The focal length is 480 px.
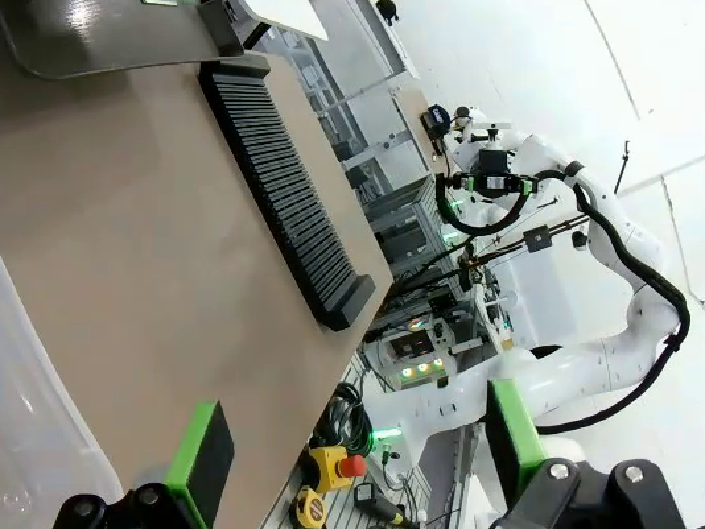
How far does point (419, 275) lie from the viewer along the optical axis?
2.662 m

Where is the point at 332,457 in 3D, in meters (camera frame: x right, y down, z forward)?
(-0.034, 0.331, 0.776)

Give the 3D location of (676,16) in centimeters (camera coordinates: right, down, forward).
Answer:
(278.5, -211.9, 302.5)

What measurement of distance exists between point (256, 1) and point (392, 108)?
2.997 m

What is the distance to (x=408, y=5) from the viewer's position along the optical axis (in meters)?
3.688

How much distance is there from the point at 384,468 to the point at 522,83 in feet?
12.012

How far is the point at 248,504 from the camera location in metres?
0.458

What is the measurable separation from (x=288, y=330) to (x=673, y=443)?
3204 mm

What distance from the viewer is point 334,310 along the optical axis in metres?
0.740

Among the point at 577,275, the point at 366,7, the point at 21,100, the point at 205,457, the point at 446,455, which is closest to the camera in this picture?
the point at 205,457

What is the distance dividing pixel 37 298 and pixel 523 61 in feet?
13.456

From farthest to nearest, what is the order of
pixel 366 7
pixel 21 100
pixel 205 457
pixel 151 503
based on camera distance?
pixel 366 7 → pixel 21 100 → pixel 205 457 → pixel 151 503

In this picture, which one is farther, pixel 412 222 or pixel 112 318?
pixel 412 222

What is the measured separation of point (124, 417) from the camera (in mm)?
369

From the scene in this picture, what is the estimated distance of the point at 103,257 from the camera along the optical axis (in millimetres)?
412

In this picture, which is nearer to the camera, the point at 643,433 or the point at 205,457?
the point at 205,457

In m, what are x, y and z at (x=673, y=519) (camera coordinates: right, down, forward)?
(0.069, 0.054, 0.075)

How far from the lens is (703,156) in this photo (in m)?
3.439

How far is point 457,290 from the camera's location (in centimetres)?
259.5

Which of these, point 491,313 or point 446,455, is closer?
point 491,313

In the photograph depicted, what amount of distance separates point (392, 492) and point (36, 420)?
2.928 ft

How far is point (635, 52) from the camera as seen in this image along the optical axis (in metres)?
3.292

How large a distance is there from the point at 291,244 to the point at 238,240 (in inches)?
4.23
